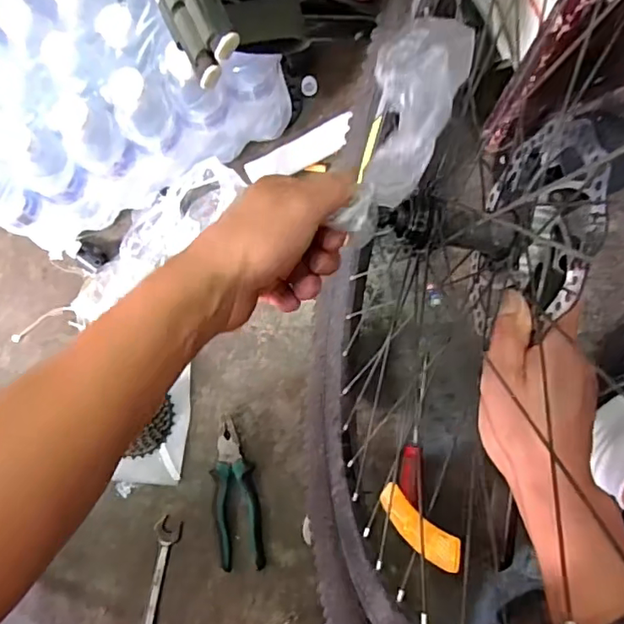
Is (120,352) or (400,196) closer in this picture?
(120,352)

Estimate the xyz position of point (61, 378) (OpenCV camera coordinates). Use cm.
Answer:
(-12.5, 3.3, 26.2)

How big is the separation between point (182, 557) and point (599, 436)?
0.503 m

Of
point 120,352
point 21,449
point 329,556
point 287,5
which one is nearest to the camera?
point 21,449

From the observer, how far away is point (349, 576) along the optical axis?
0.440 meters

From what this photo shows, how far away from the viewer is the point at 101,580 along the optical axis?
0.654 m

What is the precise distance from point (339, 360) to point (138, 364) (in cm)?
36.6

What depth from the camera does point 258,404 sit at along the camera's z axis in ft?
2.300

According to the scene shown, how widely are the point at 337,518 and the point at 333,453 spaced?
0.257ft

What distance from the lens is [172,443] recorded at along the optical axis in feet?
2.250

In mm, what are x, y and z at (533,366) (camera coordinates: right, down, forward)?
(139, 36, 366)

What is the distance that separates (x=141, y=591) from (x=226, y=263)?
539mm

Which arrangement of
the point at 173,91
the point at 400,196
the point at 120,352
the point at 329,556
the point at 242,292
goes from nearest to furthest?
the point at 120,352 → the point at 242,292 → the point at 400,196 → the point at 329,556 → the point at 173,91

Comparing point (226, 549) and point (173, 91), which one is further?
point (226, 549)

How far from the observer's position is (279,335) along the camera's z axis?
2.357ft

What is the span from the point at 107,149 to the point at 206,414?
1.100ft

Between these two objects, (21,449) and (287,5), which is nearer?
(21,449)

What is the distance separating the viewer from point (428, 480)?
2.244 feet

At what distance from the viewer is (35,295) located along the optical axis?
28.87 inches

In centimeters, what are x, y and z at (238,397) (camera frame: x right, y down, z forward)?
(-9.7, 11.3, 70.5)

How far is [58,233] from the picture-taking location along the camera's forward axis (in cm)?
71.6

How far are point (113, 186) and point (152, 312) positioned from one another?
19.53 inches

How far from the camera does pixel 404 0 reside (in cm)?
55.9
